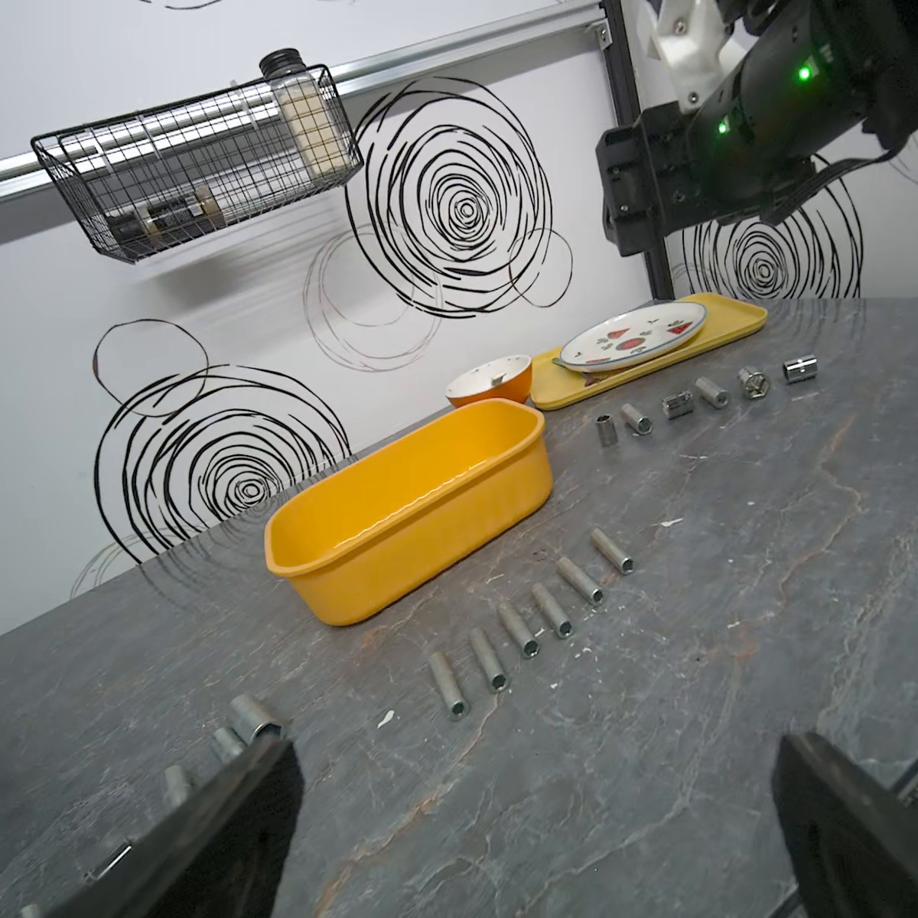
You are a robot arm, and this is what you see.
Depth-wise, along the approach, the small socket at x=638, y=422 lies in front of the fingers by 0.395 m.
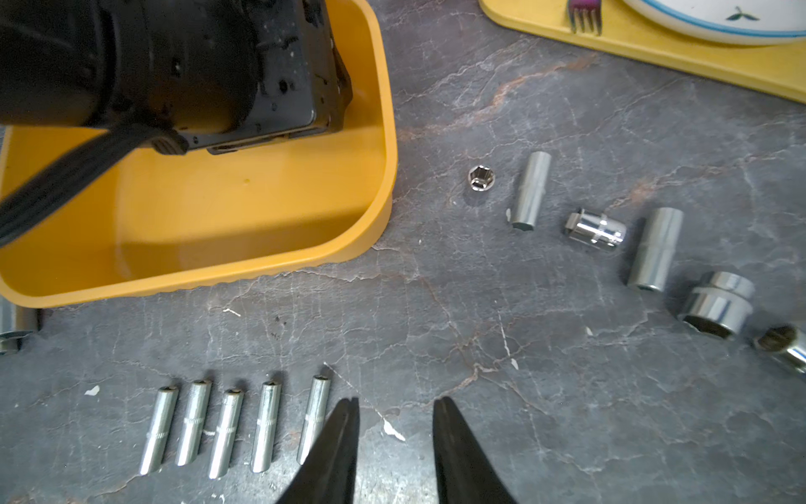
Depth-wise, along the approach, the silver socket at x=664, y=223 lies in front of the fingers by 0.094 m.
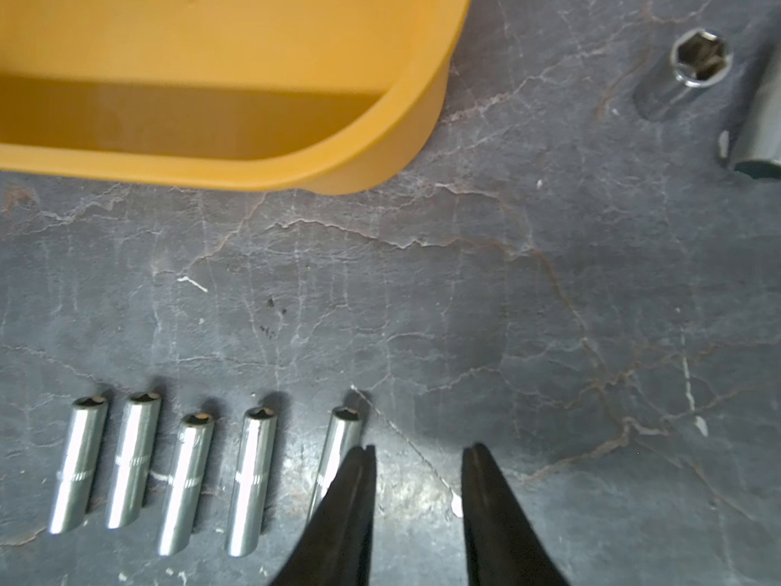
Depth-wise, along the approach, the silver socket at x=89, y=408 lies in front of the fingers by 0.044 m.
